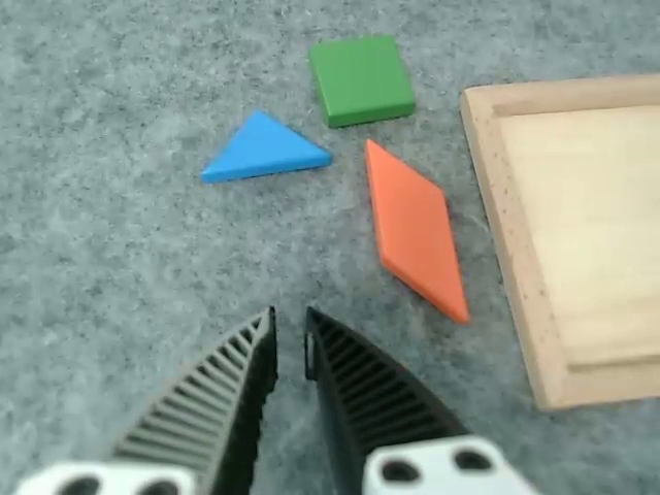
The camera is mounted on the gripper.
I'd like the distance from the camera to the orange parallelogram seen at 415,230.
15.2 cm

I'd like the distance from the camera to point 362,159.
16.9 cm

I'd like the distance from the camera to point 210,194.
16.3 cm

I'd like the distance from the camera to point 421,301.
15.3 cm

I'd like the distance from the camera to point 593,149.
17.2 cm

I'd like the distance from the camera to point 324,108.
17.2 cm

